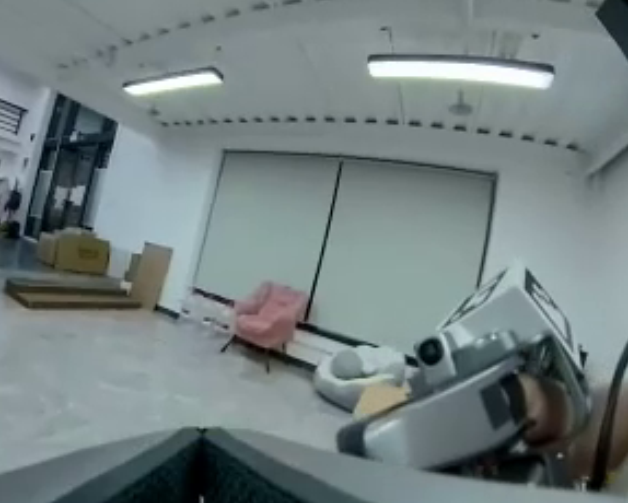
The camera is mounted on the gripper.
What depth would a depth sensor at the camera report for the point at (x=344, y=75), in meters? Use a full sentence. Seen from the camera, the point at (x=344, y=75) lies at a depth of 3.04 metres.
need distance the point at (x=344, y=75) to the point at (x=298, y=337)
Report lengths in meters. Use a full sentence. The 3D distance between the point at (x=344, y=75) and the point at (x=298, y=337) comes to 2.80 metres.
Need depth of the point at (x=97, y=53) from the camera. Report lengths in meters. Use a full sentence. The camera sees the point at (x=97, y=53) at a depth of 2.73 metres.
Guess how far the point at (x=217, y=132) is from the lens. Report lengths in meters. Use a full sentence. The point at (x=217, y=132) sits 4.58 metres from the camera.
